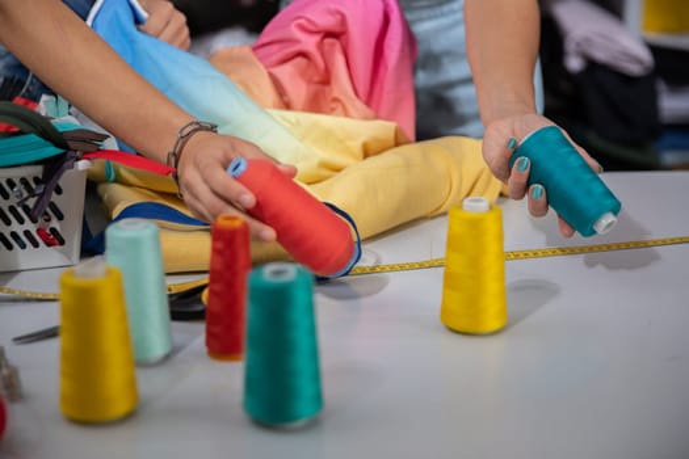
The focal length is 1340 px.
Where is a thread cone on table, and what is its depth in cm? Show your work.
Location: (95, 345)
Edge pixels: (89, 260), (99, 422)
Span in the image = sqrt((99 - 89)^2 + (422 - 260)^2) = 162 px
Physical span: about 11.7 cm
Depth = focal length * physical span / span in the image = 1340 * 11.7 / 162 = 96.8 cm
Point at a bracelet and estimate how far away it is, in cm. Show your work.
Location: (183, 143)
Edge pixels: (172, 179), (200, 121)
Span in the image = sqrt((200 - 172)^2 + (179 - 121)^2) = 64 px
Physical span: about 5.9 cm
Depth = focal length * physical span / span in the image = 1340 * 5.9 / 64 = 123.5 cm
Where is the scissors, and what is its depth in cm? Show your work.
Location: (176, 312)
Edge pixels: (12, 341), (202, 300)
Span in the image = sqrt((202 - 12)^2 + (341 - 300)^2) = 194 px
Physical span: about 17.0 cm
Depth = focal length * physical span / span in the image = 1340 * 17.0 / 194 = 117.4 cm
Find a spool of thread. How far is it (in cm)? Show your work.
Location: (281, 348)
Edge pixels: (280, 262), (282, 426)
Span in the image = sqrt((282 - 280)^2 + (426 - 262)^2) = 164 px
Physical span: about 11.6 cm
Depth = focal length * physical span / span in the image = 1340 * 11.6 / 164 = 94.8 cm
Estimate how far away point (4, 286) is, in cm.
123.2
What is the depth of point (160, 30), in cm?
152.3
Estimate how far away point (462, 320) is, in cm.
111.6
